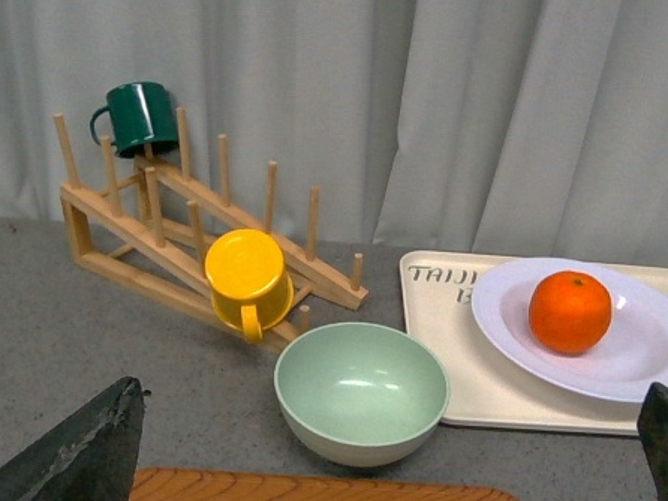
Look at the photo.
Query: Across, is the orange bigger than 200 millimeters?
Result: No.
